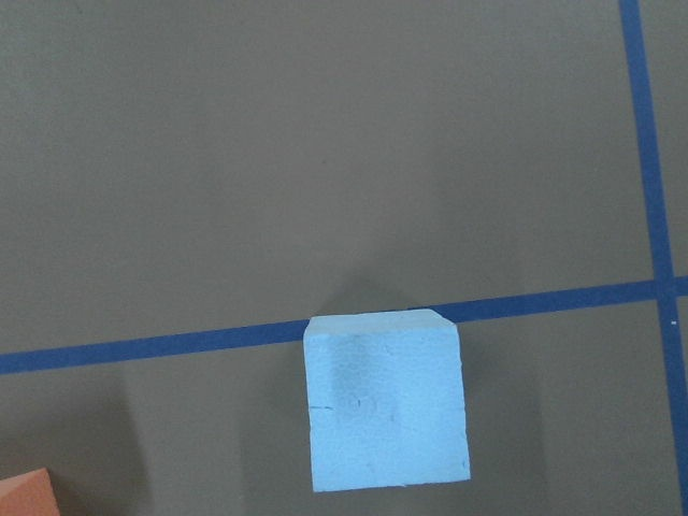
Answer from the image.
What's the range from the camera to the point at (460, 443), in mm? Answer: Roughly 185 mm.
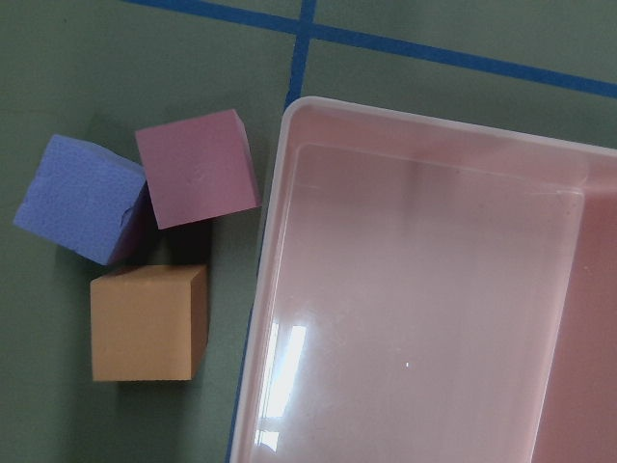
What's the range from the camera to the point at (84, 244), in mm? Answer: Roughly 257 mm.
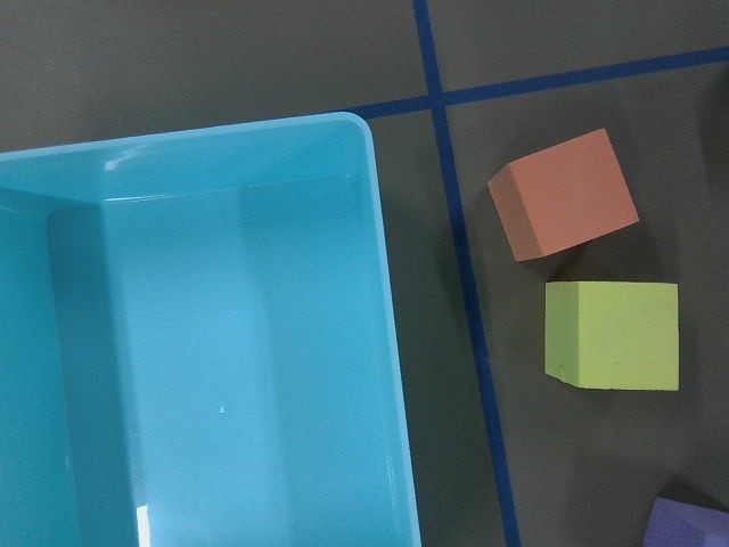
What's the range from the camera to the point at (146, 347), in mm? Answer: Roughly 372 mm.
